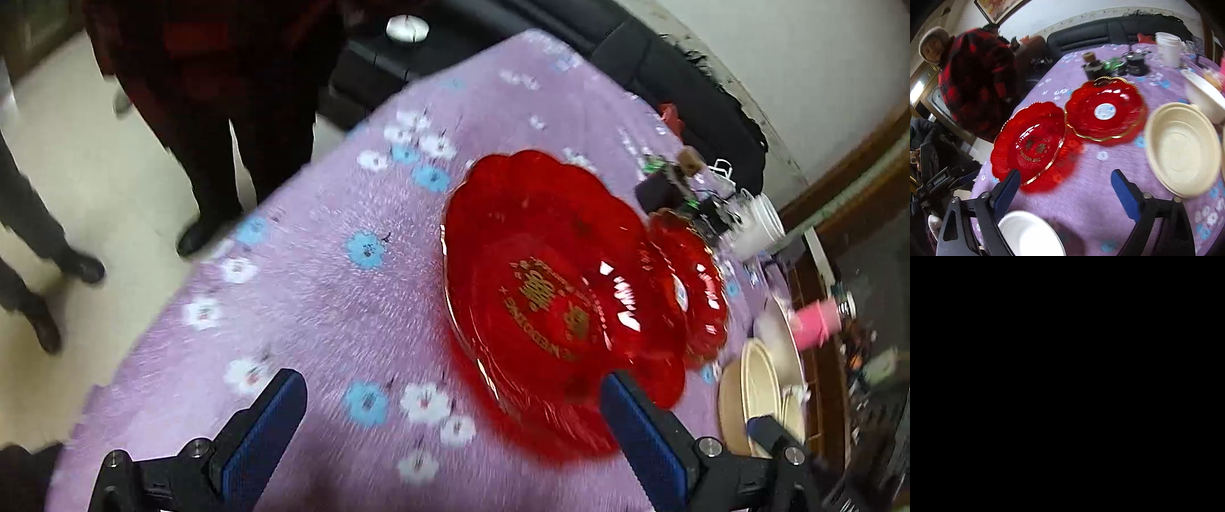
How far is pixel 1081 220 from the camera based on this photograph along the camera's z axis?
150 mm

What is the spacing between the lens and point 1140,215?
0.054 meters

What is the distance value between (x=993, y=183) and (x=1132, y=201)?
0.316 m

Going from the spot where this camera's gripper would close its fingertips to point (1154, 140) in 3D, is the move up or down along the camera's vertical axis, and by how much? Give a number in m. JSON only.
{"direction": "up", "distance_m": 0.030}

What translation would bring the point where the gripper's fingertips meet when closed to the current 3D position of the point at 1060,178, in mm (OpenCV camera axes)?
(-10, 40, 76)

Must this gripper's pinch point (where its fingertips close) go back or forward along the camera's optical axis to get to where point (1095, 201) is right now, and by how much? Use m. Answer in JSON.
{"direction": "forward", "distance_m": 0.031}

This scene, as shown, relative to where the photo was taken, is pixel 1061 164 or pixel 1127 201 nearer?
pixel 1127 201

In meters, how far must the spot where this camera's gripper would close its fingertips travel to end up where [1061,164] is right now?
0.093

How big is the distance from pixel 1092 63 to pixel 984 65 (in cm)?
45.0

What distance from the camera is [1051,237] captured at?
0.116 metres

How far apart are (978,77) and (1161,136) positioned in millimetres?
640

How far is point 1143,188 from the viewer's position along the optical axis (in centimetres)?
13.8

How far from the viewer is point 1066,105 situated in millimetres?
257

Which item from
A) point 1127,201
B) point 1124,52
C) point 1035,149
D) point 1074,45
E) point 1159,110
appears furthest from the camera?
point 1074,45

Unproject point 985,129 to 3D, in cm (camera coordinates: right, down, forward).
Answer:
(-41.4, -3.2, 52.3)

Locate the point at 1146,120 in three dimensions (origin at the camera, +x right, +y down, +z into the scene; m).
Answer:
(0.154, -0.030, 0.194)

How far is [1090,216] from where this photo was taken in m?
0.148

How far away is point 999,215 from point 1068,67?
0.517m

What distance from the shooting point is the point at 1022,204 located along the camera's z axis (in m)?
0.201

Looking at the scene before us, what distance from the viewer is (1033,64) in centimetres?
128.7

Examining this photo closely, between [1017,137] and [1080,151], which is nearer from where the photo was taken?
[1080,151]

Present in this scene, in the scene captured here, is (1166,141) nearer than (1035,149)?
Yes

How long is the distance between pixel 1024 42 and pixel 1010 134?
5.055 ft

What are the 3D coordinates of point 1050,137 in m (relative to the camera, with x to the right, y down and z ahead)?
(-0.033, 0.003, 0.265)

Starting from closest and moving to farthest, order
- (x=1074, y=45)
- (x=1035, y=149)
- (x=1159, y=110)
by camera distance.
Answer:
1. (x=1159, y=110)
2. (x=1035, y=149)
3. (x=1074, y=45)

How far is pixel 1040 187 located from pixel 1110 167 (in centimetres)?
13.1

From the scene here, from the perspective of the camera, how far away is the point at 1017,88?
0.506 m
